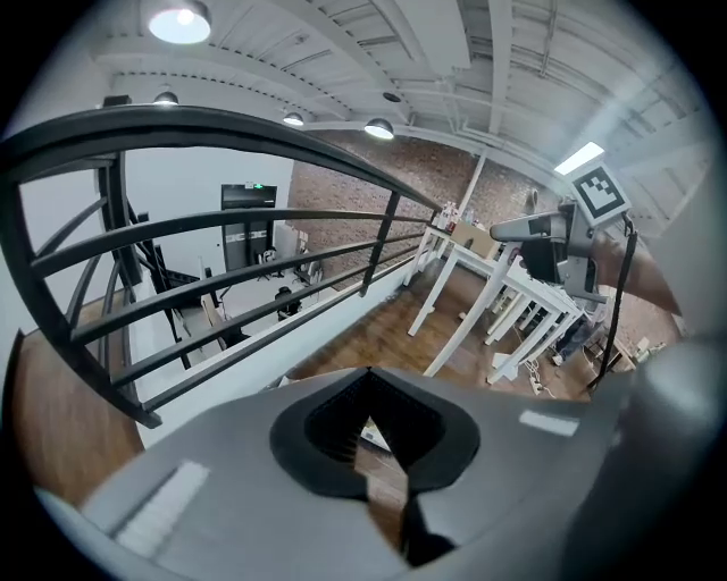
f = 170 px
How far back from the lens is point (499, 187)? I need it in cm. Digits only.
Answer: 260
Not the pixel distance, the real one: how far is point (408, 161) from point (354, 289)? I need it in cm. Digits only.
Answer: 377
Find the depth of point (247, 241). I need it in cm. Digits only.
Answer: 538
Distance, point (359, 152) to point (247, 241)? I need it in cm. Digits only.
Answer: 477
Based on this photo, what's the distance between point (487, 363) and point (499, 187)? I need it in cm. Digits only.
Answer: 338
